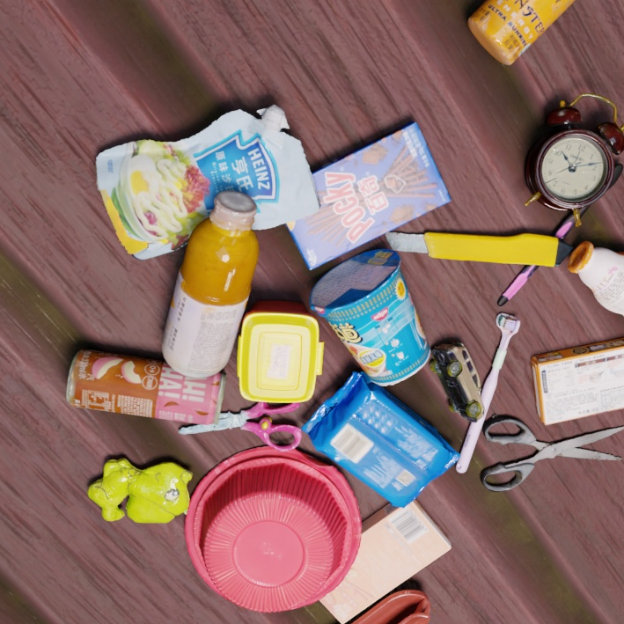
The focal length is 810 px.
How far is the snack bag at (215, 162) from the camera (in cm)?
74.8
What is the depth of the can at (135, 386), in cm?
80.4
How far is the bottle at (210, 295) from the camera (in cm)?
75.1
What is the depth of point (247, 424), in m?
0.842
